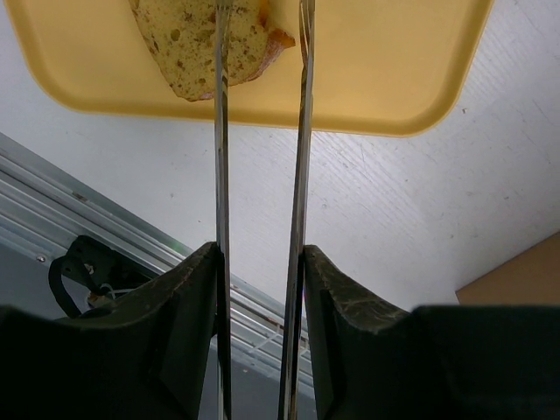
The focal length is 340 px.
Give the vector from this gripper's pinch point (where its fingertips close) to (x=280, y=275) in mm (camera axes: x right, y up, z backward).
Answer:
(13, -50, -224)

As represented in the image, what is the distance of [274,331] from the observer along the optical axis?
0.44m

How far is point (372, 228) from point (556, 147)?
15.5 centimetres

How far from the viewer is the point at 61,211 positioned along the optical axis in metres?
0.36

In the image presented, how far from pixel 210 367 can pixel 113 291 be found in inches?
7.50

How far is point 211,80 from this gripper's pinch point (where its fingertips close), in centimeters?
13.7

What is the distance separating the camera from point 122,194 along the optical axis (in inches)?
12.91

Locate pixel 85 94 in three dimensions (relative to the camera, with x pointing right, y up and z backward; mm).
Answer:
(-149, 95, -270)

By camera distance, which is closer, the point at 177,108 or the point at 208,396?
the point at 177,108

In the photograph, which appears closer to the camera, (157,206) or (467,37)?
(467,37)

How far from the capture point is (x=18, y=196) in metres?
0.35

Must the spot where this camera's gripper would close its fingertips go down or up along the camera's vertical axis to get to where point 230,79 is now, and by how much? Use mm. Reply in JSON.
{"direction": "up", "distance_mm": 107}

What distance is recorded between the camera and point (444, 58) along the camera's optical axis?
23.1cm

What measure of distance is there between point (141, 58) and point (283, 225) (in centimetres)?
18.4

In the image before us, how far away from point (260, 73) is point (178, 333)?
0.19m

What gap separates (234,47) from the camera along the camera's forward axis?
217mm

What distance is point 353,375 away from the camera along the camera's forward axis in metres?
0.06

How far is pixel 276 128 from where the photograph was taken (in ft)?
0.90

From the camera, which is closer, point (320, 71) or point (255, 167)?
point (320, 71)

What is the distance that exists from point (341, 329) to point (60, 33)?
0.936 ft

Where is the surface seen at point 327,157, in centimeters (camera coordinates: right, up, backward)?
(4.5, 4.6, -28.6)

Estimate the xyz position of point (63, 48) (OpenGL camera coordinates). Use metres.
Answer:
(-0.155, 0.122, -0.250)

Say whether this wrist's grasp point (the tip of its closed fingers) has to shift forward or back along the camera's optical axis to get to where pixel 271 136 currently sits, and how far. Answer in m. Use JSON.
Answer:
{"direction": "forward", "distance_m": 0.129}

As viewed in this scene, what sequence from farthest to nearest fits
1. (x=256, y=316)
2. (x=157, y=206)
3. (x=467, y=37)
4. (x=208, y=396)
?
(x=208, y=396) > (x=256, y=316) > (x=157, y=206) > (x=467, y=37)

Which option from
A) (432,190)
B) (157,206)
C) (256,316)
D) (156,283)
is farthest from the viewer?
(256,316)

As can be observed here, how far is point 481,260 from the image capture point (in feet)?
1.10

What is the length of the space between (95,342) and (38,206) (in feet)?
1.23
